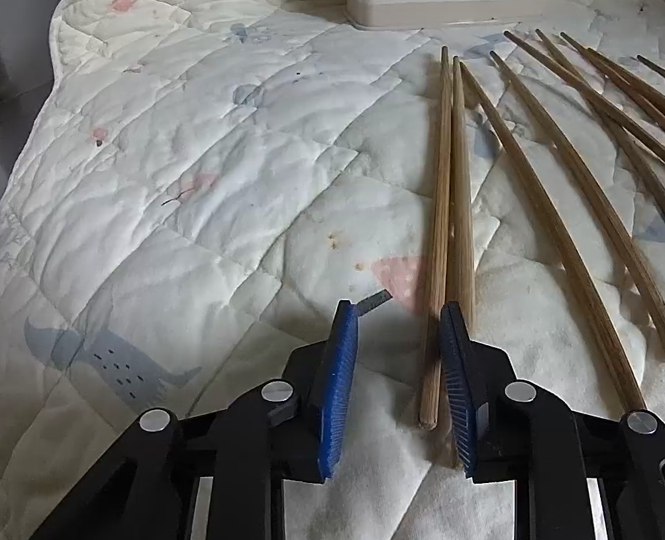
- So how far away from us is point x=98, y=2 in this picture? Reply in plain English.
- The estimated depth of point x=98, y=2 from the camera is 27.9 centimeters.
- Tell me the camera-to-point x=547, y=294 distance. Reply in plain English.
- Point x=547, y=294 has a depth from the camera of 13.6 centimeters.
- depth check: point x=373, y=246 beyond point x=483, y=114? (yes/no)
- no
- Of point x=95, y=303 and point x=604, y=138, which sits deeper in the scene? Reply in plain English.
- Between point x=95, y=303 and point x=604, y=138, the more distant from the lens is point x=604, y=138.
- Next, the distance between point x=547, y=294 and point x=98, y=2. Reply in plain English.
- The estimated distance from point x=98, y=2 to point x=547, y=294 is 42.4 centimeters.
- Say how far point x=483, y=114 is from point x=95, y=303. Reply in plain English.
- A string stretched from point x=483, y=114 to point x=95, y=303 would measure 21.6 centimeters.
